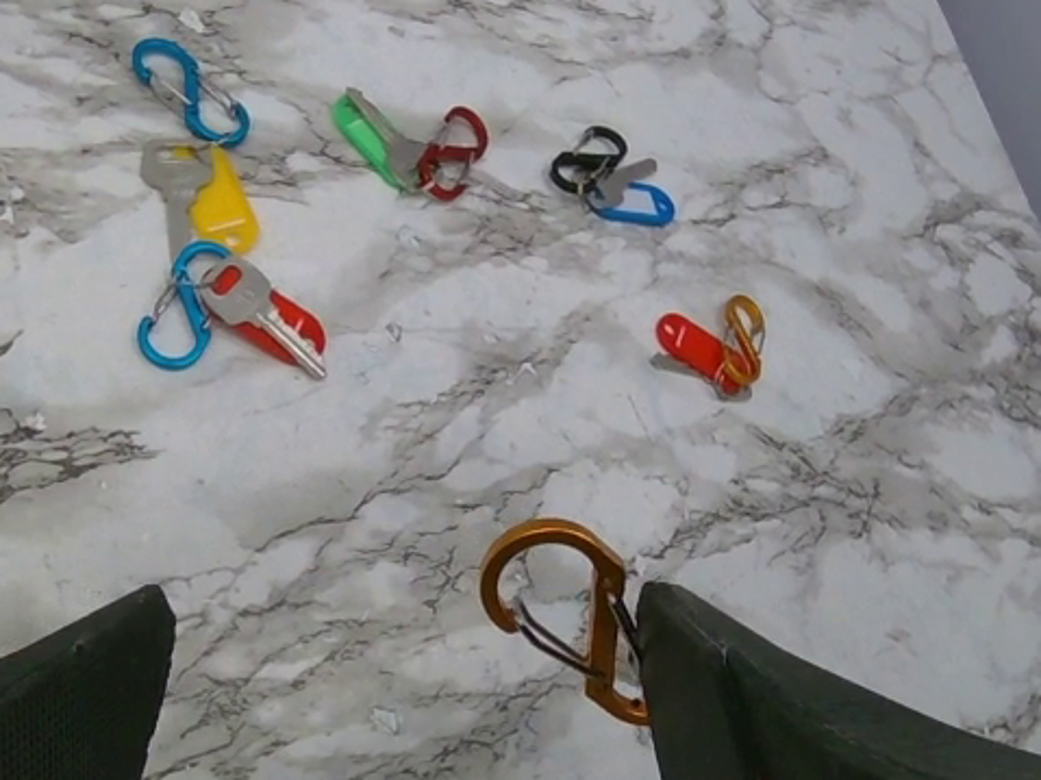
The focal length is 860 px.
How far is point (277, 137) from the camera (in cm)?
33.6
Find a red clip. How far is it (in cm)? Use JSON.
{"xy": [440, 155], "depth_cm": 35.5}
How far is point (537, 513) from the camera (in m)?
0.328
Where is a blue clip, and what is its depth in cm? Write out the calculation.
Pixel: (155, 46)
Edges: (139, 43), (242, 142)
Span in pixels = sqrt((242 - 139)^2 + (142 - 43)^2) = 143 px
Real span: about 5.4 cm
Distance from the camera = focal length * real span / span in pixels = 860 * 5.4 / 143 = 32.5 cm
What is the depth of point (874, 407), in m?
0.422
